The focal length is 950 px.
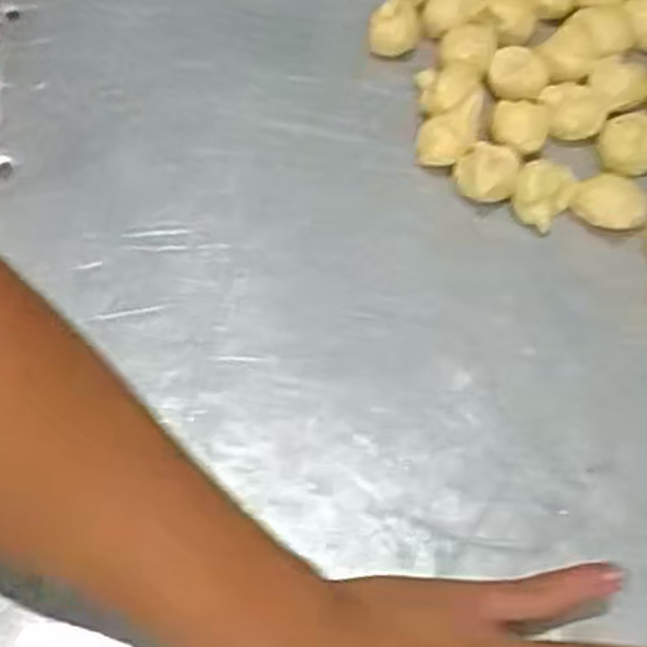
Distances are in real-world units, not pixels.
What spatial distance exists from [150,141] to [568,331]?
0.788 feet

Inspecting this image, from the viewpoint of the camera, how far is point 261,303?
46.6 centimetres

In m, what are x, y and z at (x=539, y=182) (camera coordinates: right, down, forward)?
(0.108, -0.071, 0.481)

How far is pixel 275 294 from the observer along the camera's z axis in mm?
468

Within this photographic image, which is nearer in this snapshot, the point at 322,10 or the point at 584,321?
the point at 584,321

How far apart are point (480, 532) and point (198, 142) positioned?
0.820 ft

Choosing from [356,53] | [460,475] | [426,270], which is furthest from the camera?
[356,53]

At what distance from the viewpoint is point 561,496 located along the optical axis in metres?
0.427

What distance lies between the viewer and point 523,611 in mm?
370

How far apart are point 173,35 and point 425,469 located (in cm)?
28.7

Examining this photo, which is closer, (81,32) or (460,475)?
(460,475)

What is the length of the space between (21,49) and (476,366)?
1.016 feet

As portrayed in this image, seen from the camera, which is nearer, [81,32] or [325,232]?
[325,232]

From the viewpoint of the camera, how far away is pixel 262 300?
0.466m

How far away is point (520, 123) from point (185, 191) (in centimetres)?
17.6

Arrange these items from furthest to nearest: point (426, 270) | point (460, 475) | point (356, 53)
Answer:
point (356, 53), point (426, 270), point (460, 475)

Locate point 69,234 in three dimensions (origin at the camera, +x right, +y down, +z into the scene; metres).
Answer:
(-0.129, -0.045, 0.477)

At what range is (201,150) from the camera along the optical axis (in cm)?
50.7

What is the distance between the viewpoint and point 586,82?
509mm

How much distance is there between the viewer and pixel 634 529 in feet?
1.387

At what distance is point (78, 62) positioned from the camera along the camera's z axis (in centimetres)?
53.0

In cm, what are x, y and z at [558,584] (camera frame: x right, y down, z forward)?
(9.1, 10.2, 37.3)

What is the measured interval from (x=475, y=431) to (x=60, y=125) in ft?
0.899
